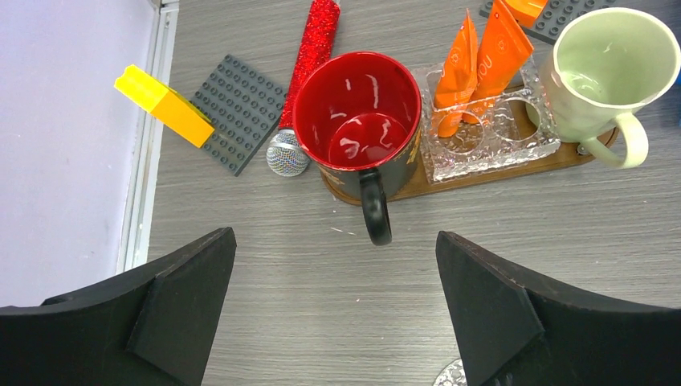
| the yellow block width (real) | 3.6 centimetres |
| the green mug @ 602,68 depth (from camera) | 32.6 centimetres |
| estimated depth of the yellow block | 36.9 centimetres |
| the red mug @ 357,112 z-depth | 37.1 centimetres |
